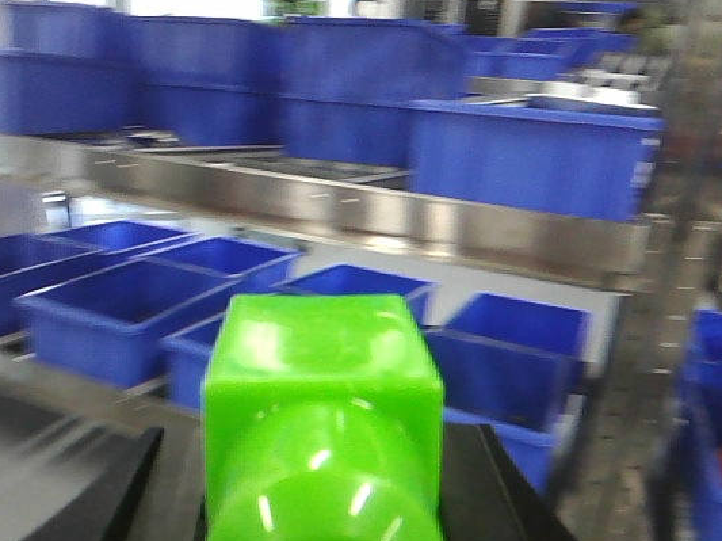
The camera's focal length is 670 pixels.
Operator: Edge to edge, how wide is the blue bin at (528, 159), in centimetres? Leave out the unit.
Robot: 16
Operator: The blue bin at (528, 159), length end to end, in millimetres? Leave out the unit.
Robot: 337
